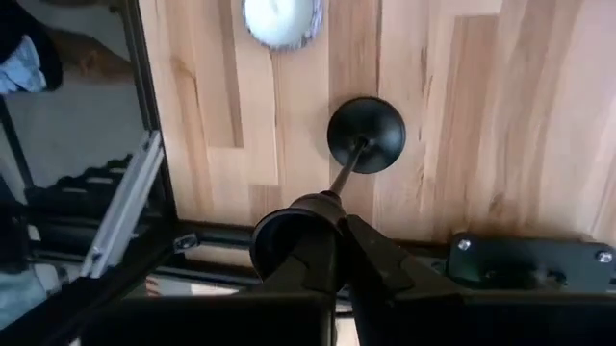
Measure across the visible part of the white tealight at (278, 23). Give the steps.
Physical size ≈ 5.2 cm
Edges: (246, 23), (312, 23)
Size in the image = 312 − 246 = 66 px
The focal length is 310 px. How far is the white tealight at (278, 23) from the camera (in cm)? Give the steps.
Distance = focal length × physical size / size in the image = 310 × 5.2 / 66 = 24.4 cm
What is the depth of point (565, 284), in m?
0.258
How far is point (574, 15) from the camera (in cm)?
22.6
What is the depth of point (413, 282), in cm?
6.1
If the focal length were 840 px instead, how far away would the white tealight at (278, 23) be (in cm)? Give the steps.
Distance = focal length × physical size / size in the image = 840 × 5.2 / 66 = 66.2 cm
